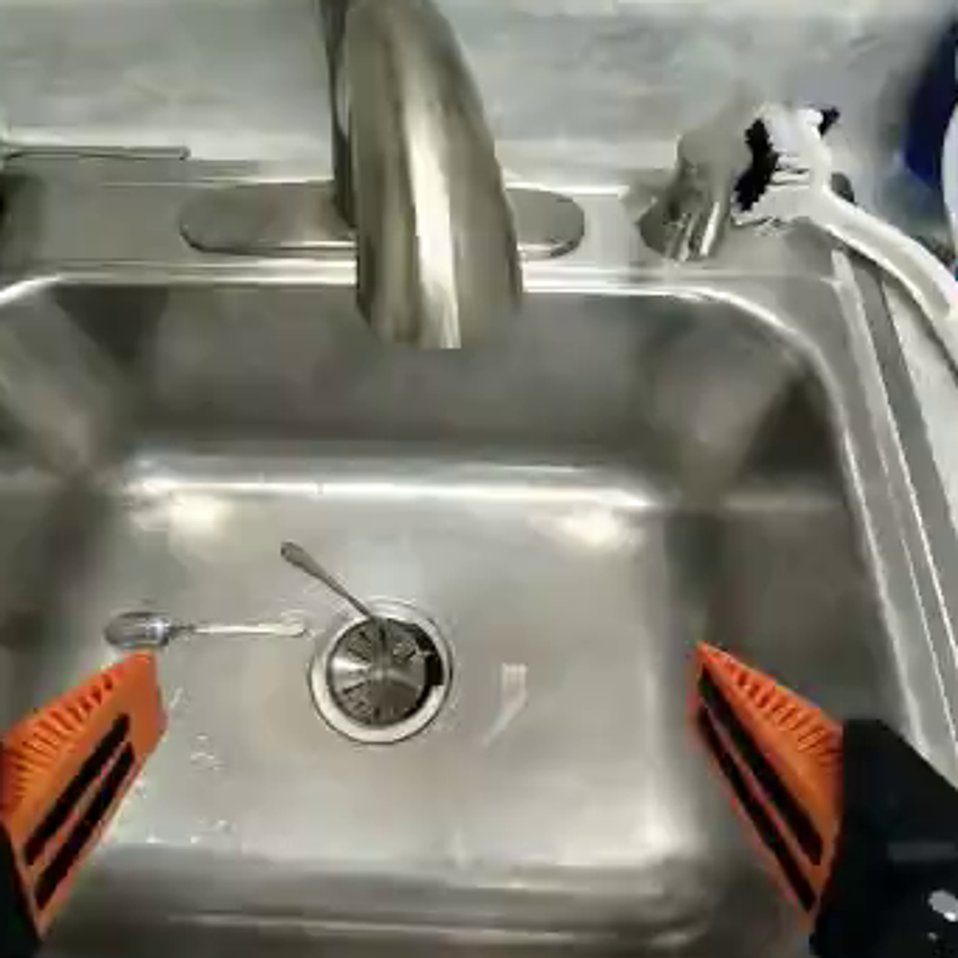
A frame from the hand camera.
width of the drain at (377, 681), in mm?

104 mm

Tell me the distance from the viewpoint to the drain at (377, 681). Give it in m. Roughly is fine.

0.49 m

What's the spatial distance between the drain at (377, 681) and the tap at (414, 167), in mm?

382 mm

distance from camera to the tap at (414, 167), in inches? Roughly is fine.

7 in

